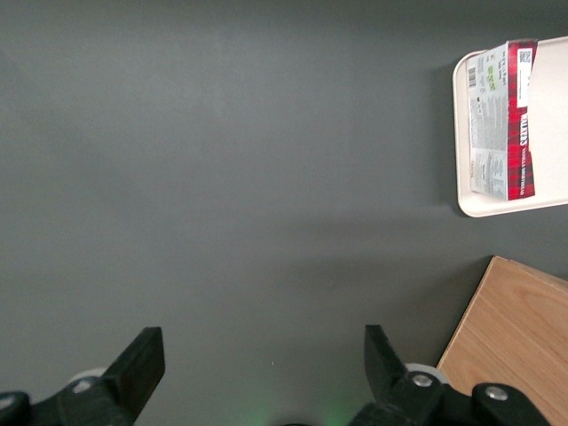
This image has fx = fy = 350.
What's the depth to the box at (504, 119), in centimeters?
47.0 centimeters or so.
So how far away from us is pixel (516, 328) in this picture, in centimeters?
Depth: 51.1 centimeters.
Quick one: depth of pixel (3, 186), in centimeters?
58.6 centimeters.
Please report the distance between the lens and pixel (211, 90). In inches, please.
I'd say 21.7 inches.
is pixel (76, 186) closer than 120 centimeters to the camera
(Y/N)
Y
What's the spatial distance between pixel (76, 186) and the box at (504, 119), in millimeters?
About 674 millimeters, straight-line.
